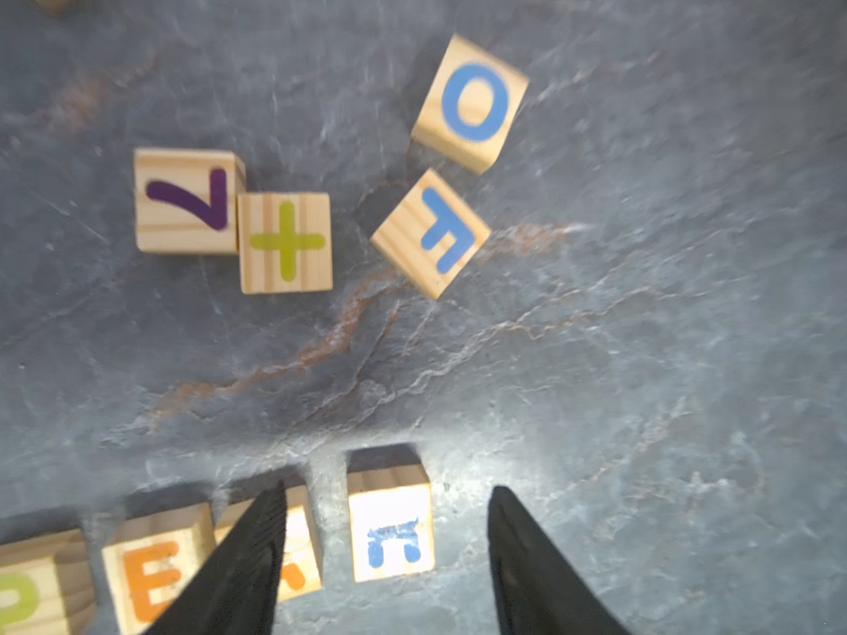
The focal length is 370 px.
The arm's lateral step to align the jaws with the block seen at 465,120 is 3.0 cm to the right.
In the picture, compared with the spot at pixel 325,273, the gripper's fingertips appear lower.
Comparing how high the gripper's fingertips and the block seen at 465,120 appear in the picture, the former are lower.
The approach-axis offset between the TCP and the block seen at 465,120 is 7.3 cm.
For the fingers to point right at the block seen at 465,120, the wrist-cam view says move up.
